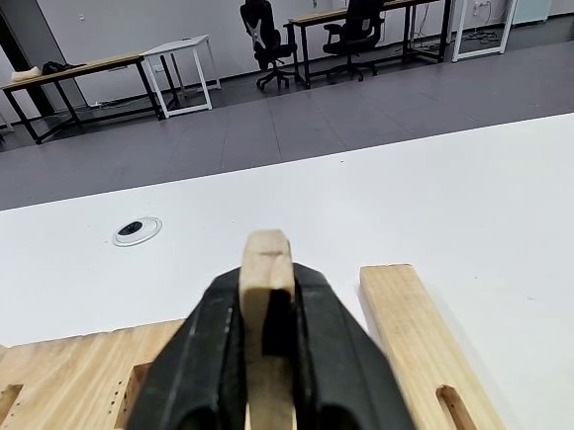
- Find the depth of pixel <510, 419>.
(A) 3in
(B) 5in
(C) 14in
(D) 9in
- (B) 5in
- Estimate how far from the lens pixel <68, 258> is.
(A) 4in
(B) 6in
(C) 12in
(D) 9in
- (C) 12in
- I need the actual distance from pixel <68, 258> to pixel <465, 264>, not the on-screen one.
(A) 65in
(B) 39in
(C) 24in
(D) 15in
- (D) 15in
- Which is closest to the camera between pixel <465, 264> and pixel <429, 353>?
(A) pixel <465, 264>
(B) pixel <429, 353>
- (B) pixel <429, 353>
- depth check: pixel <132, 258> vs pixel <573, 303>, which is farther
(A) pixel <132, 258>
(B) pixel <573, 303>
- (A) pixel <132, 258>
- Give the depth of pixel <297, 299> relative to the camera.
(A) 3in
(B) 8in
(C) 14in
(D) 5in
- (A) 3in
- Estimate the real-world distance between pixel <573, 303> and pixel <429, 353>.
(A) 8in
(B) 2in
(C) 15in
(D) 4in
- (D) 4in
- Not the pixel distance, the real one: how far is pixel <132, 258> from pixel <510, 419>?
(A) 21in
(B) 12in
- (B) 12in
